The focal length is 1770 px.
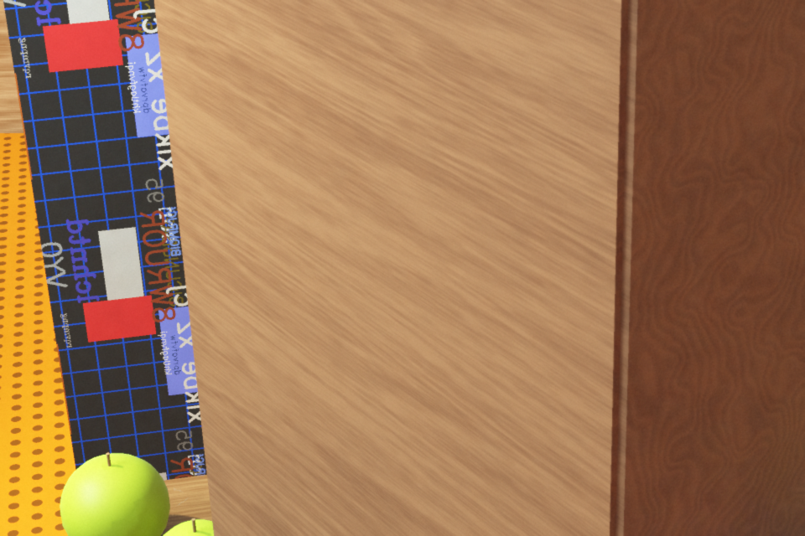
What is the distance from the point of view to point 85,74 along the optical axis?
145.5 centimetres

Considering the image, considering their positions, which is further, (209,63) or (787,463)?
(209,63)

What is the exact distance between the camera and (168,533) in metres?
1.207

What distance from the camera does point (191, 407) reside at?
1624 mm

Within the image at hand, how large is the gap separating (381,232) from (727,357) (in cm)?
18.2

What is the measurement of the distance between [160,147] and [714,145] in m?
0.868

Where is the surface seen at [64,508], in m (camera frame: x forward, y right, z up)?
(1.247, -0.238, -0.170)

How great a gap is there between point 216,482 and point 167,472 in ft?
1.812

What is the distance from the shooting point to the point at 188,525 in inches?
47.53

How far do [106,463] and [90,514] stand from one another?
0.040 m

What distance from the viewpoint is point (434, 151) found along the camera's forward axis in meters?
0.780

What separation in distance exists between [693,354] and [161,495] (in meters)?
0.607

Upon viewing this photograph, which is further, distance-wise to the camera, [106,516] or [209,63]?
[106,516]

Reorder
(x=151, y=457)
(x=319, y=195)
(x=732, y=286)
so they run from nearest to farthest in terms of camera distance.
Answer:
1. (x=732, y=286)
2. (x=319, y=195)
3. (x=151, y=457)

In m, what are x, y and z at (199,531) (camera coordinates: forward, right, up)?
(1.199, -0.138, -0.179)

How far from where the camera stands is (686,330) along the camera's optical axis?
72.9cm

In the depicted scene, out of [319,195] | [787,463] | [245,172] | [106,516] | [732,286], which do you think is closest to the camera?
[732,286]

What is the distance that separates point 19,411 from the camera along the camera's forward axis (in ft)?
9.041

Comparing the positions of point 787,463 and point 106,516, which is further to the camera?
point 106,516

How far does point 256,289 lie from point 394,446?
0.135 m

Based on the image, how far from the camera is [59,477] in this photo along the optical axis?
2.595 m

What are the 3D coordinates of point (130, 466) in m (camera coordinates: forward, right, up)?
(1.253, -0.193, -0.141)

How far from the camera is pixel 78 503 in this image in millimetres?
1237
